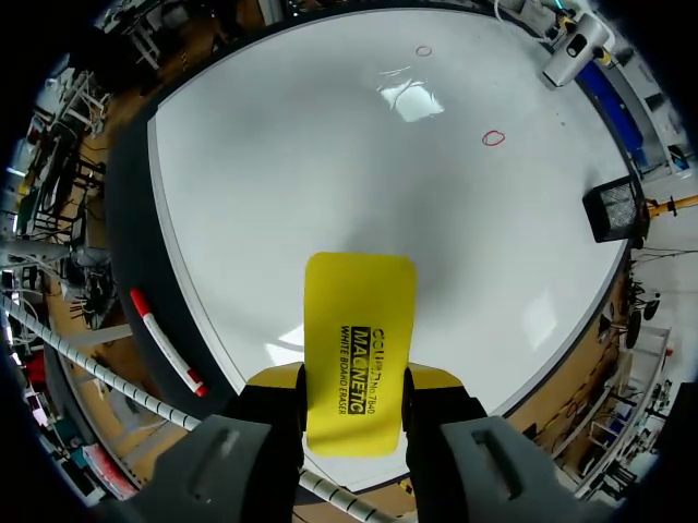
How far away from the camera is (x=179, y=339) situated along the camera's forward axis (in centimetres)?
17.9

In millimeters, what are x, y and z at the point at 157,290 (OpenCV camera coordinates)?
(-213, 25, 180)

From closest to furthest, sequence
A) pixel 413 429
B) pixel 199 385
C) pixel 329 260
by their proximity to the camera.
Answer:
pixel 413 429 < pixel 329 260 < pixel 199 385

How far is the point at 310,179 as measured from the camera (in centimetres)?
18.4

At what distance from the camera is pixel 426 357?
7.06 inches

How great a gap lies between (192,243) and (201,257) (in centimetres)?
1.9

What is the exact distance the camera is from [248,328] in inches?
6.97

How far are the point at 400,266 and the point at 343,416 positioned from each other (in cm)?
7.5

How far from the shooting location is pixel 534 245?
185mm

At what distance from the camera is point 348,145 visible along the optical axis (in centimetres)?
18.6

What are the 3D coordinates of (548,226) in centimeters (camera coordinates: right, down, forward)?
(21.7, -4.6, 18.7)

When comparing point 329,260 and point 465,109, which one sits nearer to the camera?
point 329,260

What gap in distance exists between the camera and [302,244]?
0.181 m

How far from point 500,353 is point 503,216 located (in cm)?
13.4

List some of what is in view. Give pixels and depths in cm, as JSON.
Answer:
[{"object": "eraser", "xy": [359, 349], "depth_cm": 9.4}]

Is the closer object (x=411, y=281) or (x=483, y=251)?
(x=411, y=281)

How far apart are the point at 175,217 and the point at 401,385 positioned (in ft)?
0.810

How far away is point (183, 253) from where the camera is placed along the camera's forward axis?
178 millimetres
